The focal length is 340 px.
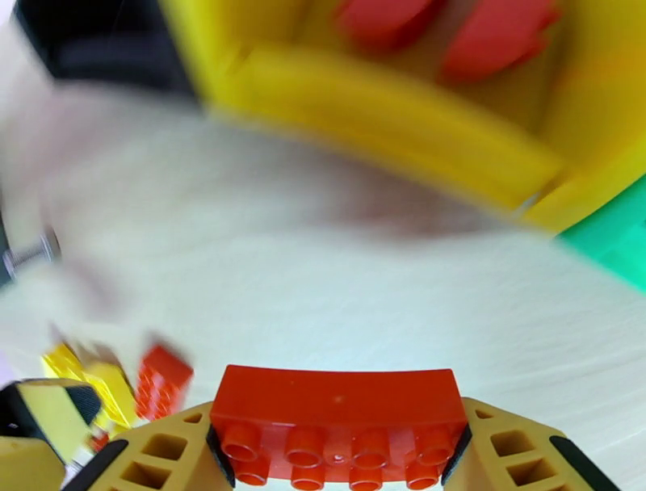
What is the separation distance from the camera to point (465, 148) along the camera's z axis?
0.266ft

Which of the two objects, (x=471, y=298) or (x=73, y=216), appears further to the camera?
(x=73, y=216)

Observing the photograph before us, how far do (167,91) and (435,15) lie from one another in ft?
0.34

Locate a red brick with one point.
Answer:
(337,402)

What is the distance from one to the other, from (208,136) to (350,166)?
6.6 centimetres

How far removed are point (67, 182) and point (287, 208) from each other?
164mm

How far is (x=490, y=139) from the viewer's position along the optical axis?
0.07m

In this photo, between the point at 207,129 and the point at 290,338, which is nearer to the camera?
the point at 207,129

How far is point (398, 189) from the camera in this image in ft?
0.42

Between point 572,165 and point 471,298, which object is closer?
point 572,165

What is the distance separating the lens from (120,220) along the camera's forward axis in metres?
0.16

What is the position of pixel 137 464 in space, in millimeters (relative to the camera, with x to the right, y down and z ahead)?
(-44, 47, 54)

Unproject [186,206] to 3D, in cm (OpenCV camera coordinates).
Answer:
(-7.0, -2.3, 15.1)

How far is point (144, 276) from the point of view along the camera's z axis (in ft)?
0.57

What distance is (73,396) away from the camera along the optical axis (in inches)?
5.24

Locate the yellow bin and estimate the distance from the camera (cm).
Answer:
(388, 113), 8.2 cm

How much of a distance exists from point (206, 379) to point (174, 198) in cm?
11.0

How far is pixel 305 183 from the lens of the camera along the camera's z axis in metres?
0.14

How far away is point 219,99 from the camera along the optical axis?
0.09 m
